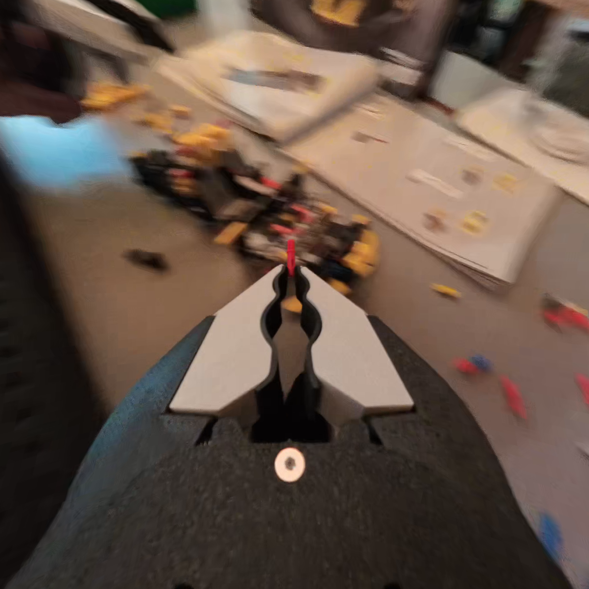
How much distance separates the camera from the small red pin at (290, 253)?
15.1 cm or so.
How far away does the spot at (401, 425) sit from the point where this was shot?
6.0 cm or so.
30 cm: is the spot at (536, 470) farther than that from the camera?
nope
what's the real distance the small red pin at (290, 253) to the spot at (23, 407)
Somewhere around 18.1 cm.
